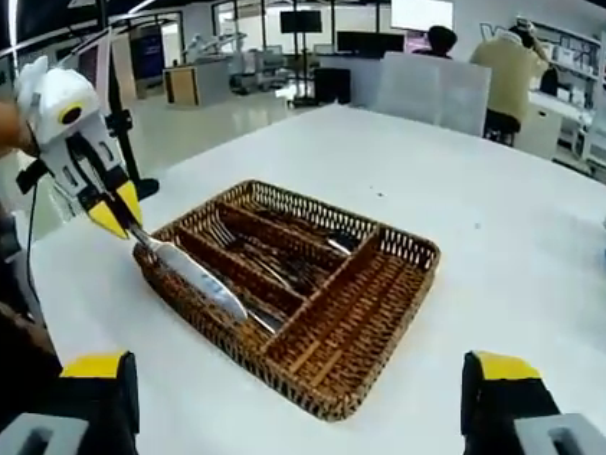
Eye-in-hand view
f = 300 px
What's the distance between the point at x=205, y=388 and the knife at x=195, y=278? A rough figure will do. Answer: 0.12 metres.
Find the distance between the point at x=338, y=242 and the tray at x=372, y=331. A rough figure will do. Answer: 0.16 metres.
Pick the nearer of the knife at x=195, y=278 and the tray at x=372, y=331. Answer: The knife.
